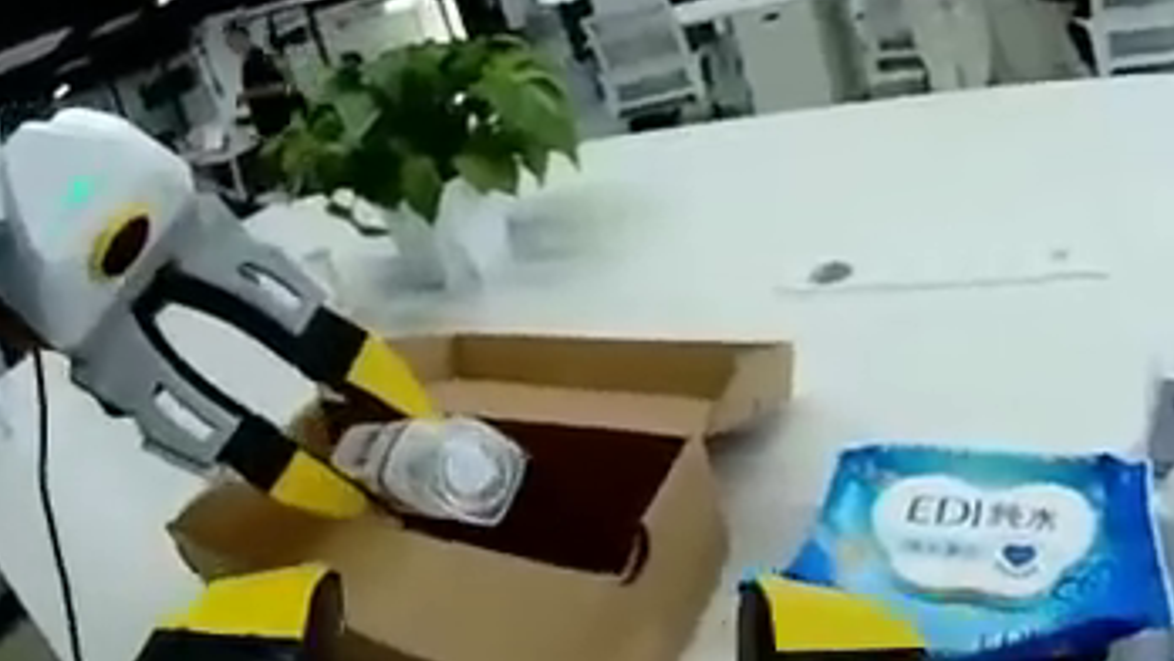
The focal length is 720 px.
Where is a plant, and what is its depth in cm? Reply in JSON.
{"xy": [420, 119], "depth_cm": 77.1}
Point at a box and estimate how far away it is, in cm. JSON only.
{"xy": [531, 635], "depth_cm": 24.2}
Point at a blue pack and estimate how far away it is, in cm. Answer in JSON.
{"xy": [1020, 558], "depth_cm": 23.6}
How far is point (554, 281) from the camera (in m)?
0.790
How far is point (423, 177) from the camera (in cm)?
72.8
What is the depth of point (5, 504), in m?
0.659
